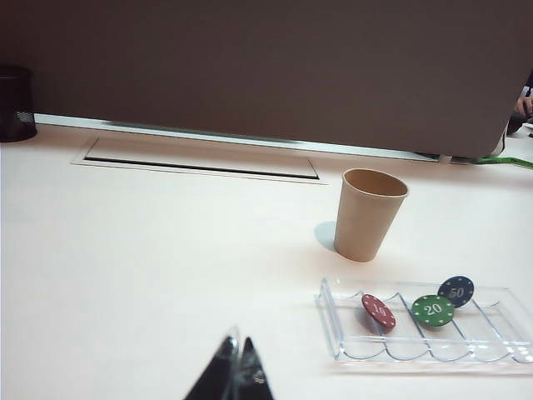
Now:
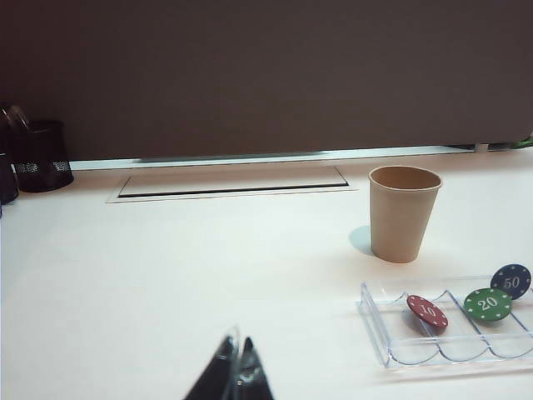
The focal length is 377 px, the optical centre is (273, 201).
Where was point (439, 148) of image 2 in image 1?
[406, 154]
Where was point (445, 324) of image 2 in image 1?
[393, 324]
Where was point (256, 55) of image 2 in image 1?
[245, 34]
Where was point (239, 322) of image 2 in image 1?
[201, 304]
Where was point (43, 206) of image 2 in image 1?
[3, 158]
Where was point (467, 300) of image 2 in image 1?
[415, 304]
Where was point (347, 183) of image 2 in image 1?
[318, 177]
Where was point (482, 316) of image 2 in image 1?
[427, 320]
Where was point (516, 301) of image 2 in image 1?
[458, 309]
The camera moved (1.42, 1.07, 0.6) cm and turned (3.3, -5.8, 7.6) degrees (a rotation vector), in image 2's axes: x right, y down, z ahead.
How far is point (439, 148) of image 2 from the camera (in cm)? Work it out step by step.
Same point in image 1: (406, 154)
Lens distortion: small
Without the rotation = (406, 154) rotated by (-3.3, 5.8, -7.6) degrees = (443, 154)
Shift in y = 154 - 148 = 6 px, too small to triangulate
Depth by eye ~ 79.2 cm
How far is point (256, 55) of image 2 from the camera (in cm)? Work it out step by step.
Same point in image 1: (245, 34)
Lens distortion: small
Without the rotation = (245, 34) rotated by (-3.3, 5.8, -7.6) degrees = (264, 63)
Shift in x = 264 - 256 = 8 px, too small to triangulate
Depth by eye ~ 62.8 cm
